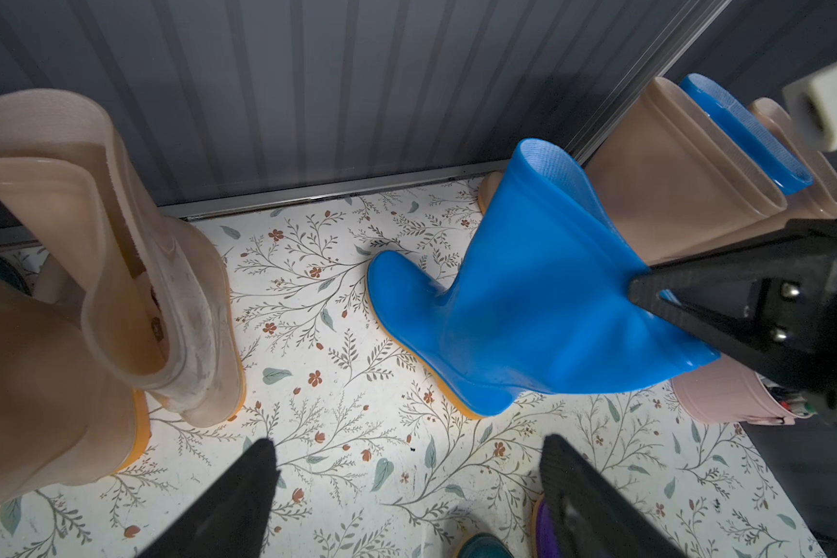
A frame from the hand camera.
| forward fingertip travel left to the beige boot at (x=38, y=142) | 11.0 cm |
| the bright blue rubber rain boot at (x=537, y=323) z-depth | 24.4 cm |
| gripper aim correction toward the beige boot at (x=38, y=142) | Left 18.6 cm, up 6.7 cm |
